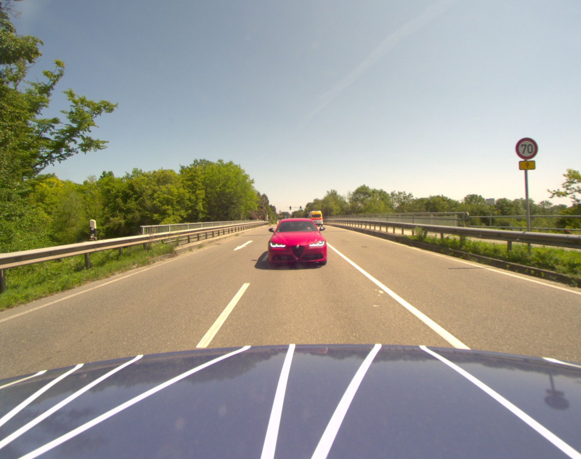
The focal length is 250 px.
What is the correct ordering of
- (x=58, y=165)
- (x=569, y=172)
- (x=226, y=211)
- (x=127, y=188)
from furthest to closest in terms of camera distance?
(x=226, y=211)
(x=127, y=188)
(x=569, y=172)
(x=58, y=165)

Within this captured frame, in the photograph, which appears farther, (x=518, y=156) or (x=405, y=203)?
(x=405, y=203)

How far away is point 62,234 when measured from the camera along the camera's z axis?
1888 inches

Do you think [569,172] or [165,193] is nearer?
[569,172]

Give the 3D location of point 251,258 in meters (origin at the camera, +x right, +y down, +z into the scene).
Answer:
(-1.56, 1.15, 10.36)

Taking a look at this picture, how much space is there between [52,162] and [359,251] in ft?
55.3

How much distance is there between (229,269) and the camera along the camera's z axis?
8.24 metres

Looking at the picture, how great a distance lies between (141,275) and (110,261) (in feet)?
3.82

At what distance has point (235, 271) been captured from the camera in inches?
312

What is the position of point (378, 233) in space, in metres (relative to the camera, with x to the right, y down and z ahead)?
(6.05, 0.24, 17.51)

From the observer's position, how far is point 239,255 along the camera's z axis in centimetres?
1126

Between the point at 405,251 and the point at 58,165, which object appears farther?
the point at 58,165

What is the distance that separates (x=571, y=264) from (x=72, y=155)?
21.5 meters

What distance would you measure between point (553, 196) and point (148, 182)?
55.2 metres

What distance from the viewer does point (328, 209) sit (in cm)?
6381

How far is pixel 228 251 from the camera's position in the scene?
12.7 m

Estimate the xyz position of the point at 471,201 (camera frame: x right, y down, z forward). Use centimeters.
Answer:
(5226, -811, 7249)

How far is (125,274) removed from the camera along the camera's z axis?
7683 mm

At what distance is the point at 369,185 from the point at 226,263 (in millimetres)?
58351

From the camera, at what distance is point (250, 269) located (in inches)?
323

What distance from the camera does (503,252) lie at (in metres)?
8.11

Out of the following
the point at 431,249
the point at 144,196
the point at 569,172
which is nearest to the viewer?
the point at 431,249

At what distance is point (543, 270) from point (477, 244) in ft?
13.0
